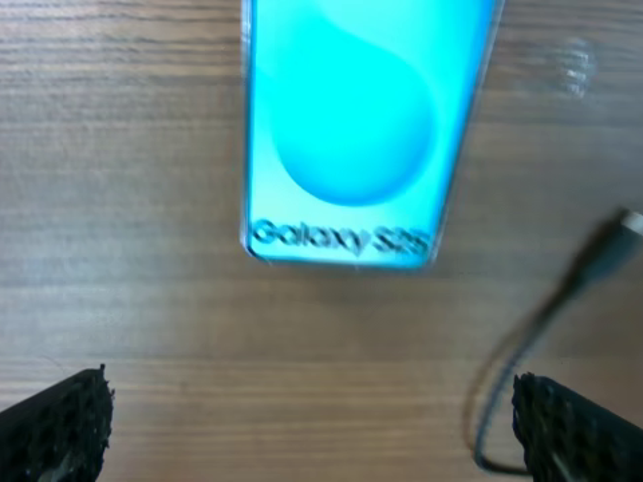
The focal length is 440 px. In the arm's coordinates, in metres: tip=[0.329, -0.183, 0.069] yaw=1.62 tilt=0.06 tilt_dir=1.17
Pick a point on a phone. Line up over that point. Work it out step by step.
Phone: pixel (366, 66)
Spot straight below the gripper: (308, 245)
Offset right in the picture ≈ 0.018 m
Offset up in the picture ≈ 0.061 m
Picture right, in the arm's axes = (cos(yaw), sin(yaw)) = (cos(1.62), sin(1.62)) = (-0.049, 0.999)
Picture up, in the arm's axes = (-sin(yaw), cos(yaw)) = (-0.999, -0.049)
Move = offset right × picture right + offset up × picture up = 0.018 × (-0.049, 0.999) + 0.061 × (-0.999, -0.049) = (-0.062, 0.015) m
Goal = tip + move = (0.329, -0.183) + (-0.062, 0.015) = (0.267, -0.168) m
Distance to move = √((-0.062)² + 0.015²) = 0.064 m
Lined up already (within 0.02 m)? 0.064 ≥ 0.02, so no
